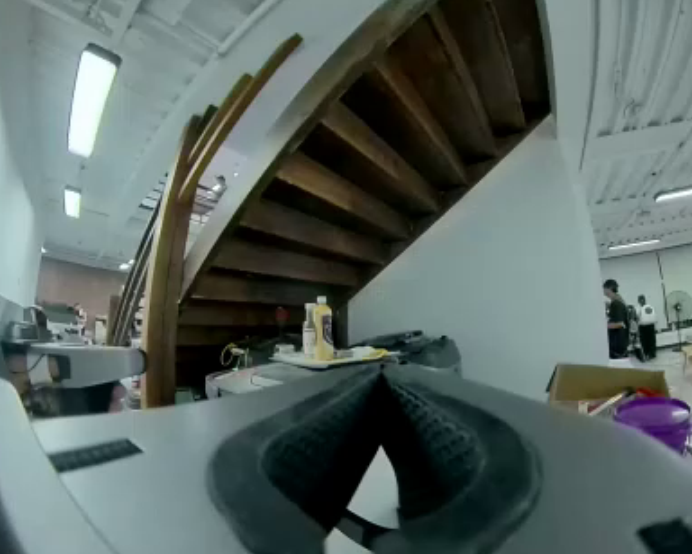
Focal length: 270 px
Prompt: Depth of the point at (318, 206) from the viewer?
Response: 135.6 centimetres

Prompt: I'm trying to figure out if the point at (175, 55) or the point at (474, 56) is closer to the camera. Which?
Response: the point at (474, 56)

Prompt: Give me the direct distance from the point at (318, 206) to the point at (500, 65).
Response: 117.3 centimetres

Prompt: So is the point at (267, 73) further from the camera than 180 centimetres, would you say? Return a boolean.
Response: false

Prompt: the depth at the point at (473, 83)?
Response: 105.4 centimetres

